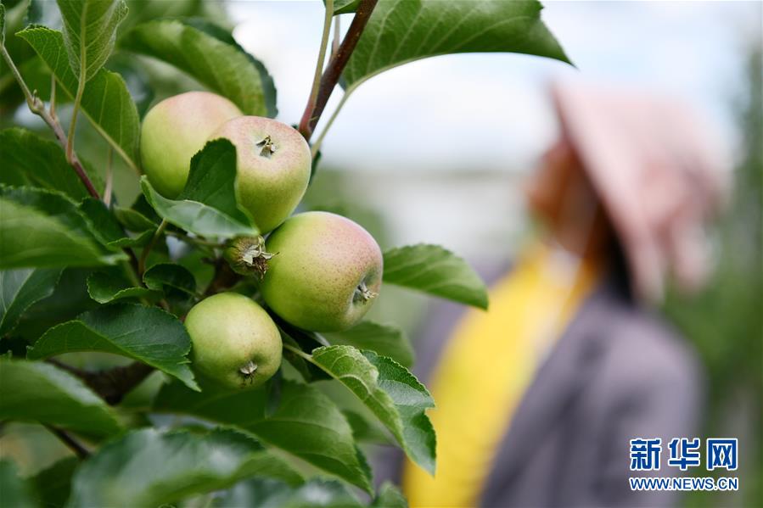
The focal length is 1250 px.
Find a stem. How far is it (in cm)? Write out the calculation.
Pixel: (329, 124)
Edges: (312, 157), (350, 89)
Apparent span = sqrt((350 - 312)**2 + (157 - 89)**2) = 78 px
Actual span ~ 3.1 cm
Depth = focal length * actual span / apparent span = 1250 * 3.1 / 78 = 49.7 cm
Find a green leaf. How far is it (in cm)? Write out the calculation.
Pixel: (279, 426)
Edges: (162, 387), (356, 449)
Apparent span = sqrt((356 - 162)**2 + (449 - 387)**2) = 204 px
Actual span ~ 8.2 cm
Depth = focal length * actual span / apparent span = 1250 * 8.2 / 204 = 50.2 cm
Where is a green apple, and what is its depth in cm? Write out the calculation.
Pixel: (322, 271)
Edges: (311, 330), (332, 214)
Apparent span = sqrt((332 - 311)**2 + (330 - 214)**2) = 118 px
Actual span ~ 4.4 cm
Depth = focal length * actual span / apparent span = 1250 * 4.4 / 118 = 46.6 cm
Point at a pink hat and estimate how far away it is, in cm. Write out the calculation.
Pixel: (647, 178)
Edges: (603, 88), (698, 285)
Apparent span = sqrt((698 - 603)**2 + (285 - 88)**2) = 219 px
Actual span ~ 28.5 cm
Depth = focal length * actual span / apparent span = 1250 * 28.5 / 219 = 162.7 cm
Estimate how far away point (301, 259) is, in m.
0.46
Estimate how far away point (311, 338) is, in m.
0.48
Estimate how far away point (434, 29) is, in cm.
50.6
